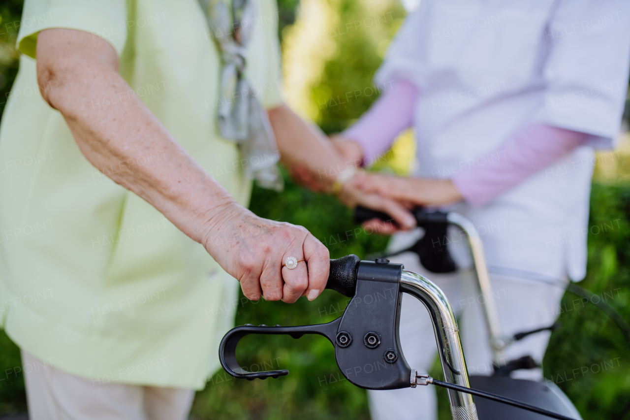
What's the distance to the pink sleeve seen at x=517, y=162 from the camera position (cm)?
95.9 centimetres
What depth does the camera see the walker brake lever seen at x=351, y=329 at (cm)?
60.4 centimetres
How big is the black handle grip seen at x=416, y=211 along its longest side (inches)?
6.0 inches
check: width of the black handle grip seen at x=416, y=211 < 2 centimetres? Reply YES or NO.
NO
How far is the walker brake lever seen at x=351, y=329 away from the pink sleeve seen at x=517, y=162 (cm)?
49.4 centimetres
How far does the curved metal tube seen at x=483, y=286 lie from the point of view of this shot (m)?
0.924 metres
